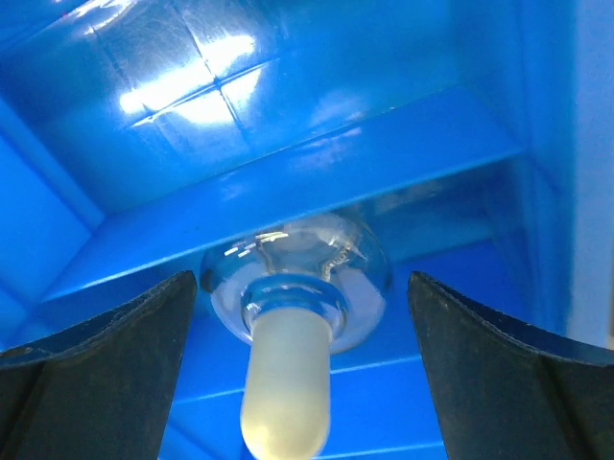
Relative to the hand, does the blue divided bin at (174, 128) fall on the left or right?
left

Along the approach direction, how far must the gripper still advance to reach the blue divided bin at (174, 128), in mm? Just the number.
58

